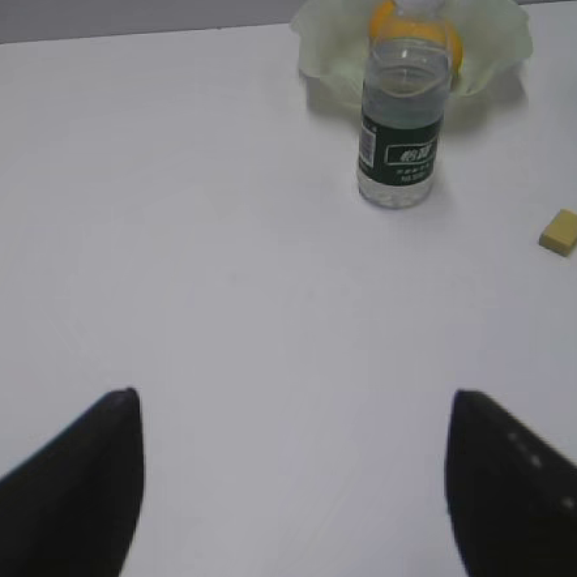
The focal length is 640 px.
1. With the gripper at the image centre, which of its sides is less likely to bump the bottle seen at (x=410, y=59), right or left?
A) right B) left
B
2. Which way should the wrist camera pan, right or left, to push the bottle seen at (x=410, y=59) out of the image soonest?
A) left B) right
A
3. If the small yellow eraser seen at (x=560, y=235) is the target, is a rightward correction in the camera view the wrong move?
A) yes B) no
B
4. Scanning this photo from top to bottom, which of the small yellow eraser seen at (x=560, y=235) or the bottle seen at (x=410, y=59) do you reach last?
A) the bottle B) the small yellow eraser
B
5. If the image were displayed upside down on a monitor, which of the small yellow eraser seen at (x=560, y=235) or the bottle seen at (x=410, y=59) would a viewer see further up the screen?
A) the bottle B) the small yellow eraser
B
